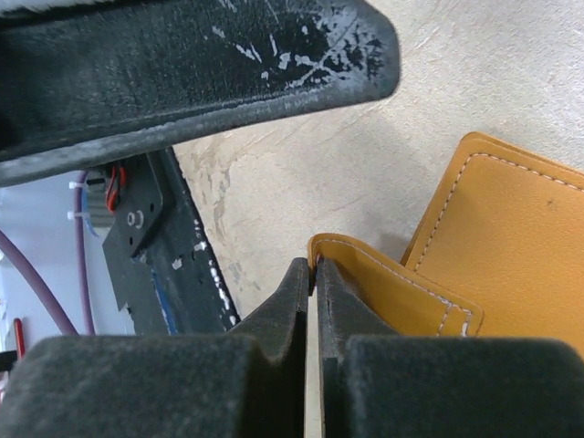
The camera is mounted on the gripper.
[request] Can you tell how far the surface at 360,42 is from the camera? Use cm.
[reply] 6.5 cm
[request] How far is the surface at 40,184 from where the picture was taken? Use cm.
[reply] 50.3 cm
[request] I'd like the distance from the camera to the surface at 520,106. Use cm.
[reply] 12.2 cm
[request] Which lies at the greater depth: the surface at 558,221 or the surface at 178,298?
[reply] the surface at 178,298
